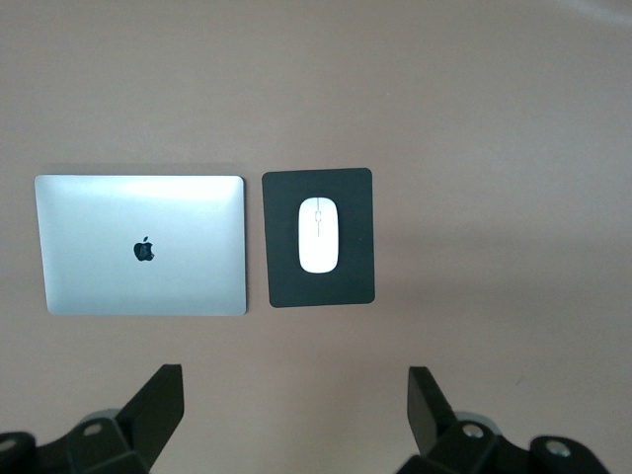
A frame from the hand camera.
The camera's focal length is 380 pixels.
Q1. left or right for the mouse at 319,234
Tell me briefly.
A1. The mouse at 319,234? right.

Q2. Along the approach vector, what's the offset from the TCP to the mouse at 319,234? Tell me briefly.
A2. 16 in more.

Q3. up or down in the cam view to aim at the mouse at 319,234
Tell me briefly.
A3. Up, toward the mouse at 319,234.

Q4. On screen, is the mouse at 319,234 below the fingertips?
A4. No.

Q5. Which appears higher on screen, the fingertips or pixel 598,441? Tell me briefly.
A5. In the picture, the fingertips appear higher than pixel 598,441.

